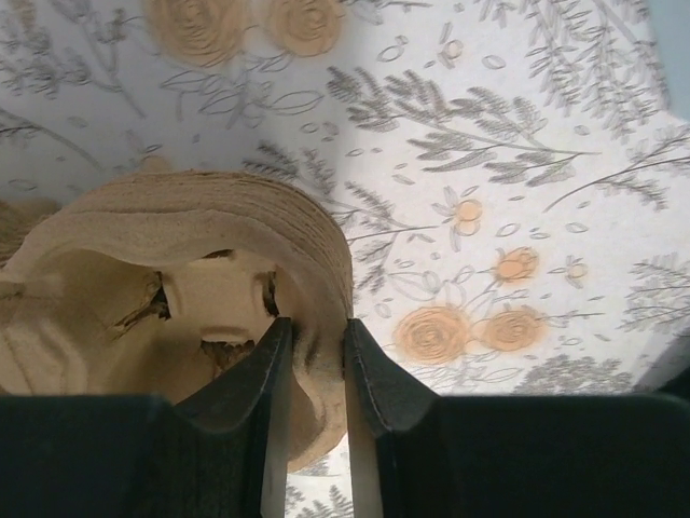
Q: So how far away from us is point x=12, y=180 in this picture?
a. 201 millimeters
b. 403 millimeters
A: a
Q: Estimate the distance between the camera and point x=299, y=145.
a. 887 millimeters
b. 1898 millimeters
c. 194 millimeters
d. 414 millimeters
A: c
Q: closer to camera: point x=584, y=364 or point x=65, y=150?
a. point x=65, y=150
b. point x=584, y=364
A: a
Q: Which one's nearer, point x=14, y=370 or point x=252, y=495?
a. point x=252, y=495
b. point x=14, y=370
A: a
Q: Depth reading at point x=104, y=337?
a. 233 millimeters
b. 161 millimeters
A: b
Q: Find the distance between point x=12, y=180 and point x=65, y=150.
a. 20 millimeters
b. 32 millimeters
A: b
